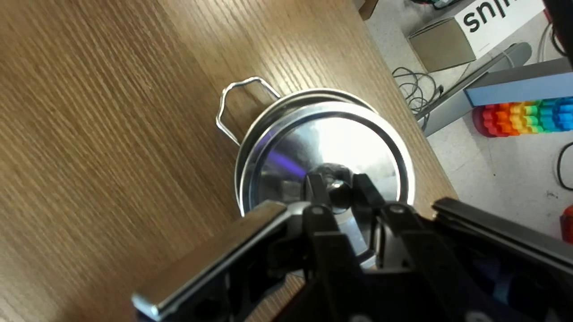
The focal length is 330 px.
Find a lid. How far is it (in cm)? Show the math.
Location: (333, 137)
Opposite edges: (246, 160), (407, 150)
Apparent span = sqrt((407 - 246)^2 + (160 - 150)^2) = 161 px
Real span ≈ 9.0 cm
Distance = focal length * real span / apparent span = 330 * 9.0 / 161 = 18.4 cm
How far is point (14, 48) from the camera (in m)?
0.179
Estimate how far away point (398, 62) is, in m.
1.061
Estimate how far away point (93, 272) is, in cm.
19.9
